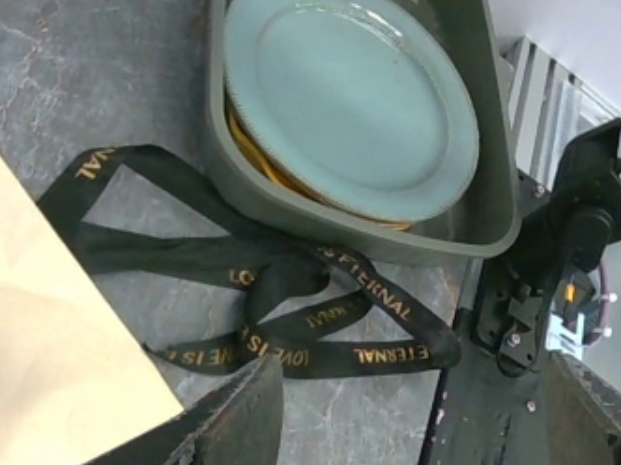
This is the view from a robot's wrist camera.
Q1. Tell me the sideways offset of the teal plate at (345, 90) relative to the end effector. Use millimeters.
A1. For the teal plate at (345, 90): 55 mm left.

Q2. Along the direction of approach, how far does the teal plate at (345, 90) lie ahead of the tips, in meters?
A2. The teal plate at (345, 90): 0.39 m.

